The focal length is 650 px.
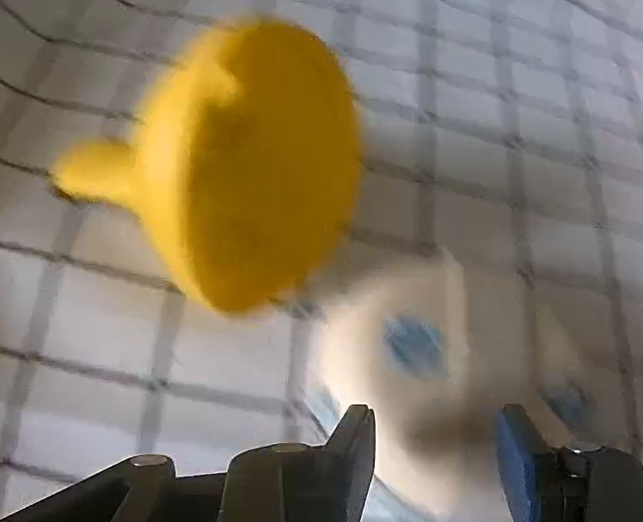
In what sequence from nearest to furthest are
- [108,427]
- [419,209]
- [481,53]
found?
1. [108,427]
2. [419,209]
3. [481,53]

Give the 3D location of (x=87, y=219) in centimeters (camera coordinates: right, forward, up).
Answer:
(-9.2, 24.0, 1.6)

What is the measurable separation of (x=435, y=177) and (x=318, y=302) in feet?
0.29

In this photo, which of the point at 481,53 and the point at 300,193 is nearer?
the point at 300,193

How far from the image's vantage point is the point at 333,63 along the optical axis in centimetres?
21.6

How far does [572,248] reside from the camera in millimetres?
285

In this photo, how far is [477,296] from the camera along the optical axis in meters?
0.21

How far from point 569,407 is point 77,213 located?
0.20 m

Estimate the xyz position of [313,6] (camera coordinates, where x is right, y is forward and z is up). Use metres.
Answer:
(-0.008, 0.343, 0.143)

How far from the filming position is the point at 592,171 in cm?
31.9

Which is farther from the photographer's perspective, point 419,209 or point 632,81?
point 632,81

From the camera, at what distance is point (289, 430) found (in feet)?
0.70

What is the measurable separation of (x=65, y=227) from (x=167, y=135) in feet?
0.28

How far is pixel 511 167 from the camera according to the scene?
1.004ft

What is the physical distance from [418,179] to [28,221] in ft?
0.56

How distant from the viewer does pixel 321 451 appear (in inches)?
3.82

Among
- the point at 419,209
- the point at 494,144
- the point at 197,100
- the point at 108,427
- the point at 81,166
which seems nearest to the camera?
the point at 197,100

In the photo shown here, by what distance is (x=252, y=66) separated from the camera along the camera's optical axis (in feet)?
0.60

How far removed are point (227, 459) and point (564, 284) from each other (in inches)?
6.50

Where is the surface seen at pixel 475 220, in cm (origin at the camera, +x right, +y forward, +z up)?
(6.9, 28.1, 1.8)

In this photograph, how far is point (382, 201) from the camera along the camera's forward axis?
276mm

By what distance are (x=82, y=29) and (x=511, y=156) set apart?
0.746 ft

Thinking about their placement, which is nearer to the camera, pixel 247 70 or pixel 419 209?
pixel 247 70
